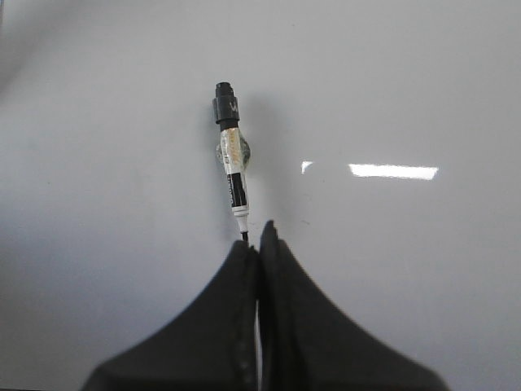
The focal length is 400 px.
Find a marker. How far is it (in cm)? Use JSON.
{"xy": [232, 150], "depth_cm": 33.7}
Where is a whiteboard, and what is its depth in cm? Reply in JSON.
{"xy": [423, 90], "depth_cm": 36.4}
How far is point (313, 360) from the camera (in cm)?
6.3
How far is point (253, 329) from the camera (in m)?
0.085
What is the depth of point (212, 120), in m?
0.368
